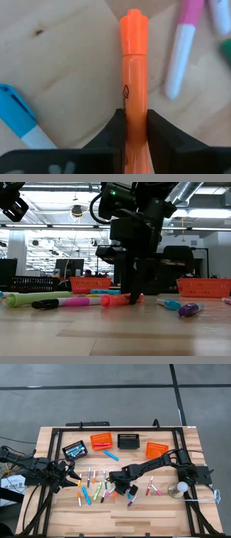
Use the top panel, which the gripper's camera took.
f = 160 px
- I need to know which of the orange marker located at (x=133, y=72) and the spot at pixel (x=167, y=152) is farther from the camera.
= orange marker located at (x=133, y=72)
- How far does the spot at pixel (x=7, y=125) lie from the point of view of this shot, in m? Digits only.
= 0.096
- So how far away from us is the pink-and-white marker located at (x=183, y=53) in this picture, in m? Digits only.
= 0.106
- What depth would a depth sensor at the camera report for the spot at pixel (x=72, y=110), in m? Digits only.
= 0.107
